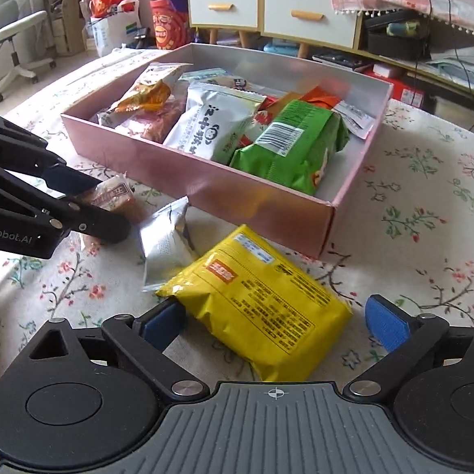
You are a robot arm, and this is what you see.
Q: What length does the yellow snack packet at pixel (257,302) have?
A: 67 mm
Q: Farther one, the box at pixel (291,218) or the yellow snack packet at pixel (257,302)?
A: the box
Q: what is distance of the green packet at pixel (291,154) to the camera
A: 170 mm
